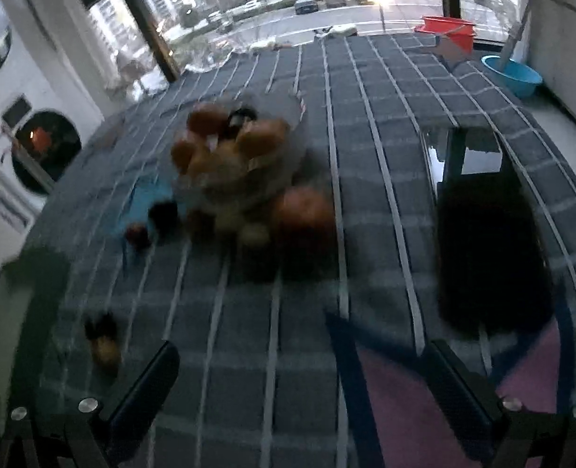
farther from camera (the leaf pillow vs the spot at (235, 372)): not found
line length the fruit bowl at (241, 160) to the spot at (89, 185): 32.7 centimeters
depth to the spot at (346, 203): 18.9 centimeters
